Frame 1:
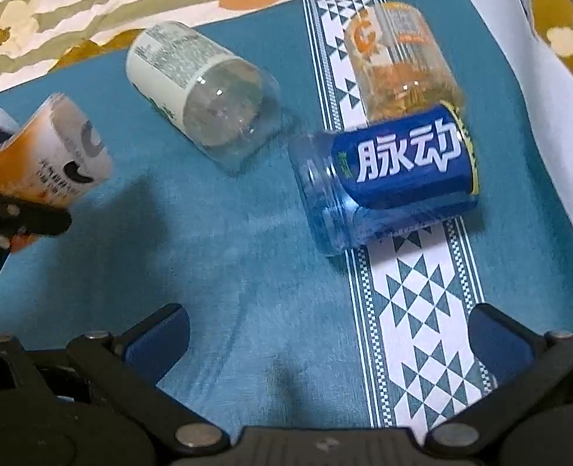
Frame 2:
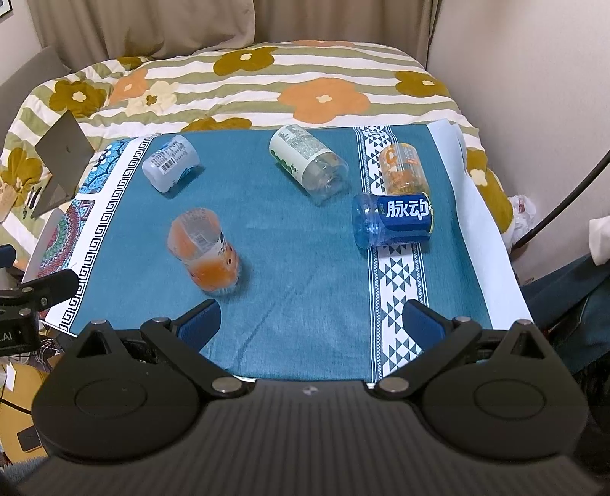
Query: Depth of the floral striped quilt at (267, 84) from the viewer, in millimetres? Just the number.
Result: 880
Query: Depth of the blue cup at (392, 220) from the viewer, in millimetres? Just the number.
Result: 304
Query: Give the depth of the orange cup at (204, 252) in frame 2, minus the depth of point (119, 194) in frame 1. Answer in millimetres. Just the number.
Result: -43
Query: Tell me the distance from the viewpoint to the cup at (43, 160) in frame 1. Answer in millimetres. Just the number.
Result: 189
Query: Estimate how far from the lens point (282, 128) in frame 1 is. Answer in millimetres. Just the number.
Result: 295
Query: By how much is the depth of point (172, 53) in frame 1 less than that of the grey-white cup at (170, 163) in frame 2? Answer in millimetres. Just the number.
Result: 114
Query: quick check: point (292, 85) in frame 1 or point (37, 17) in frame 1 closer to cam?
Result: point (292, 85) in frame 1
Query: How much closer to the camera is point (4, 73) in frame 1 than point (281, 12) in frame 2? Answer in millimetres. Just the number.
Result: 294
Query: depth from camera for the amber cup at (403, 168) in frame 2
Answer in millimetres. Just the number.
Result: 350
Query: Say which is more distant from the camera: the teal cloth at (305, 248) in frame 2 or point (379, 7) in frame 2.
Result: point (379, 7) in frame 2
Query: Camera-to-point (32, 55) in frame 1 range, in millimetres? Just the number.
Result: 756
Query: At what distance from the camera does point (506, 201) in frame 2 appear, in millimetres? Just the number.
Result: 552
